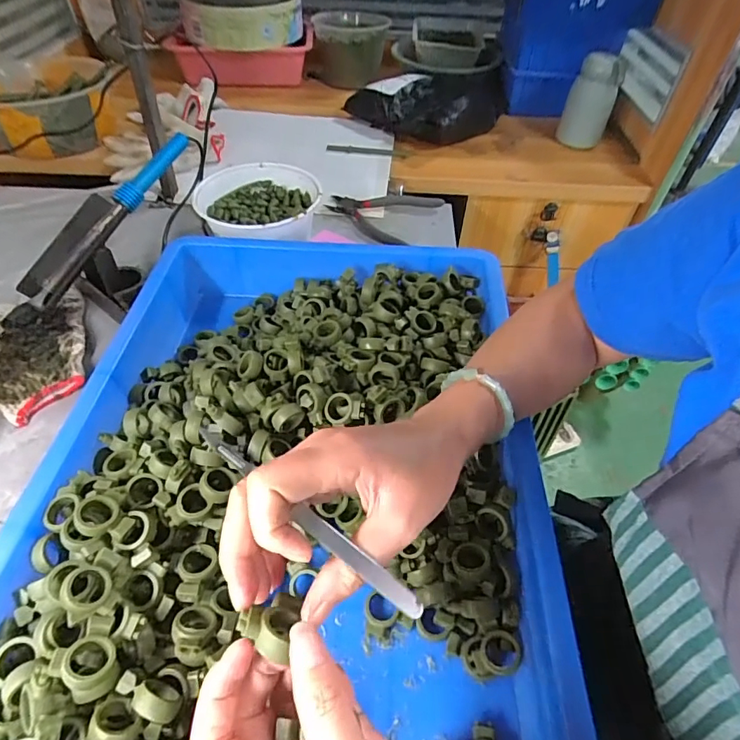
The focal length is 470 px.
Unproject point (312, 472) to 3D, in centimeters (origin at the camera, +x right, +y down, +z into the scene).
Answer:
(-2.7, 4.8, 21.9)

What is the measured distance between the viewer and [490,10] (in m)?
1.084

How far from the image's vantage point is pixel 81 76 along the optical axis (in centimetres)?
88.3

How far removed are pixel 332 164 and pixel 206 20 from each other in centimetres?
43.2

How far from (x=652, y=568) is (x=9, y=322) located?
1.947 feet

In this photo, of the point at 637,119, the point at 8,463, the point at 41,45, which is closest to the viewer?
the point at 8,463

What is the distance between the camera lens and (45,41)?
106.3 cm

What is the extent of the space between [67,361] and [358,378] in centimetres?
32.9

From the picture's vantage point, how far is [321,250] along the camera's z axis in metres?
0.537

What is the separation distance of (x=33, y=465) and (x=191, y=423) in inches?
7.44

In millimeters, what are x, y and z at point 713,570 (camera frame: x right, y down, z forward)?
(161, 94, 218)

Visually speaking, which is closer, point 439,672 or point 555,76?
point 439,672

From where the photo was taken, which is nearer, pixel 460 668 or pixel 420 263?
pixel 460 668

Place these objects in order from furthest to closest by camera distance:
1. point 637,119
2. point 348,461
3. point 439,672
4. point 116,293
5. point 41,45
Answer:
point 41,45 → point 637,119 → point 116,293 → point 439,672 → point 348,461

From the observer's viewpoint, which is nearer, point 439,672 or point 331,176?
point 439,672

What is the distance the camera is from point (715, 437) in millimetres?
230

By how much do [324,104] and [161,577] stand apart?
1.020 m

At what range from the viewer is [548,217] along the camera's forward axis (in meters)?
0.832

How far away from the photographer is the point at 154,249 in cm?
66.4

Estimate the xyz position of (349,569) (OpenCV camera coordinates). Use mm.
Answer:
(-10, 94, 220)

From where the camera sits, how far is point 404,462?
242 millimetres

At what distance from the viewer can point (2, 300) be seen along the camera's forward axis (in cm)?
57.8

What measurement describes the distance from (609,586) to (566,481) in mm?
948
